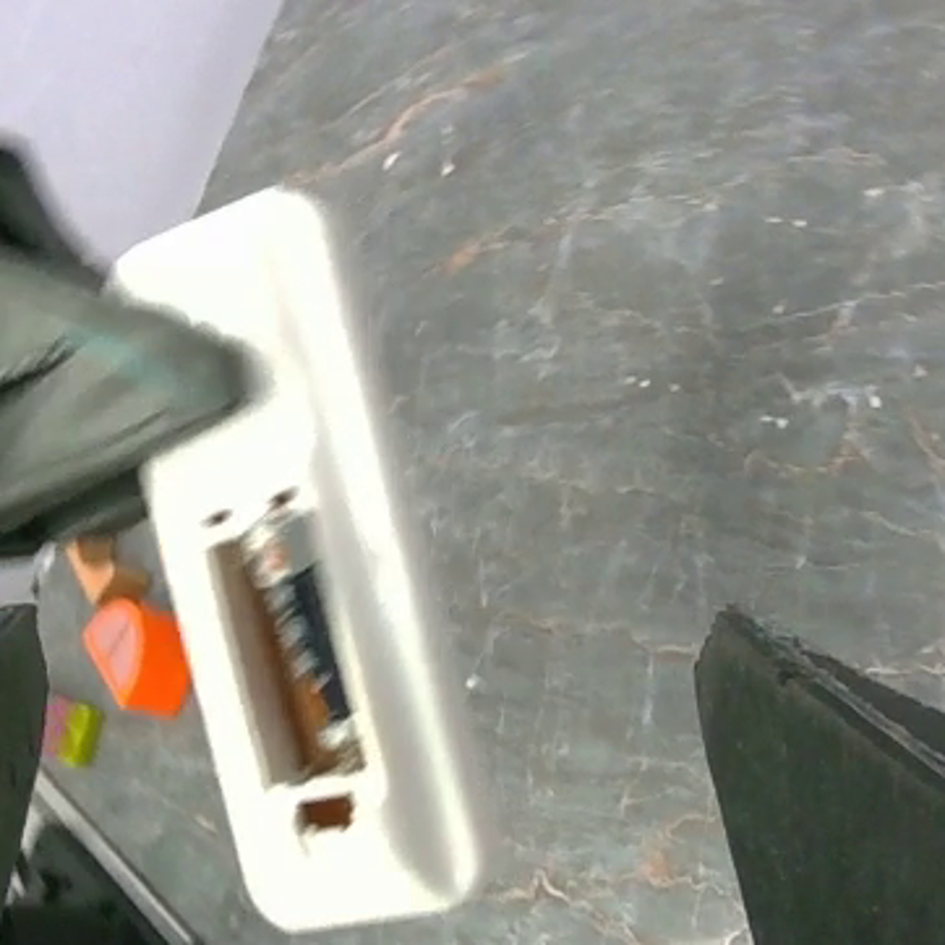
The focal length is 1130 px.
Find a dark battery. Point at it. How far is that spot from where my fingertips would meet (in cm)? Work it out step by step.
Where the fingertips would meet: pixel (371, 627), depth ≈ 15.0 cm
Dark battery: pixel (278, 541), depth ≈ 19.8 cm
Forward = object depth − fingertip depth = 19.8 − 15.0 = 4.8 cm
Right of the fingertips ≈ -1.7 cm
Down from the fingertips ≈ -0.9 cm
Straight-line distance = √(forward² + right² + down²) = √(4.8² + (-1.7)² + (-0.9)²) = 5.2 cm
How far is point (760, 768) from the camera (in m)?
0.12
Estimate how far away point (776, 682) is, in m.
0.12
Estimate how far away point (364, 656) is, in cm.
19.3
